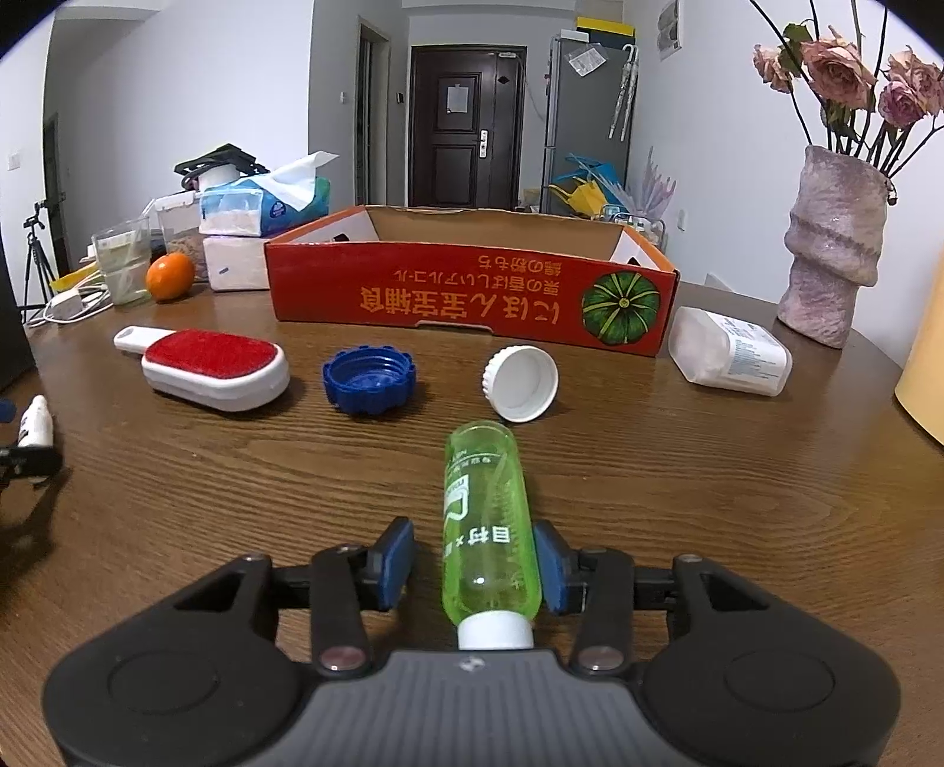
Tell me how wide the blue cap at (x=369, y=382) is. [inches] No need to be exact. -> 2 inches
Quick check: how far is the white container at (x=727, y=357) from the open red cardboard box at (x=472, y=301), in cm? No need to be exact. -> 19 centimetres
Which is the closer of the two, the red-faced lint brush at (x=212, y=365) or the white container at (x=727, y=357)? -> the red-faced lint brush
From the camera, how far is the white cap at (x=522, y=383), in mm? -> 232 millimetres
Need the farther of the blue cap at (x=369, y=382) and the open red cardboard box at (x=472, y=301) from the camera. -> the open red cardboard box
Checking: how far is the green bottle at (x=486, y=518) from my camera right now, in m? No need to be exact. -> 0.13 metres
